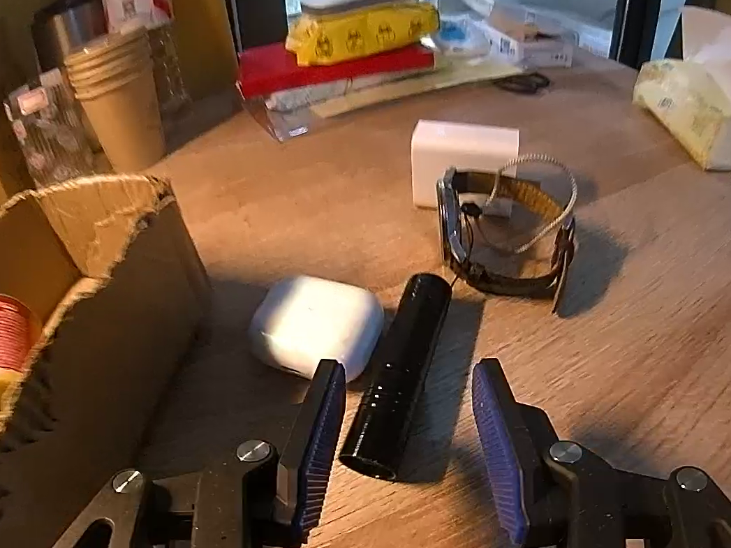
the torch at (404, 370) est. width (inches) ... 0.8
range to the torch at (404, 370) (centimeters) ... 15.0
